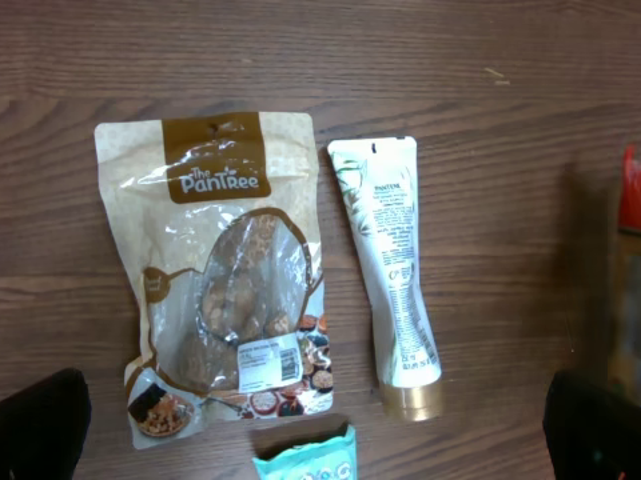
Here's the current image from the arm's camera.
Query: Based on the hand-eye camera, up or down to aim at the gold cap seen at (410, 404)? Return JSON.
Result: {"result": "down"}
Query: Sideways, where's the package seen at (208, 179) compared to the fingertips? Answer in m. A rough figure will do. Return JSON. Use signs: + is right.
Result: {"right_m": -0.07}
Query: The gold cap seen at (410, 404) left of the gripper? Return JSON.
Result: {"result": false}
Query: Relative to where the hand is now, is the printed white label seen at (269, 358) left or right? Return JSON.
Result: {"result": "left"}
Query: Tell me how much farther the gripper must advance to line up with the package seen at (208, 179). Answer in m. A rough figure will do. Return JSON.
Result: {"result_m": 0.21}
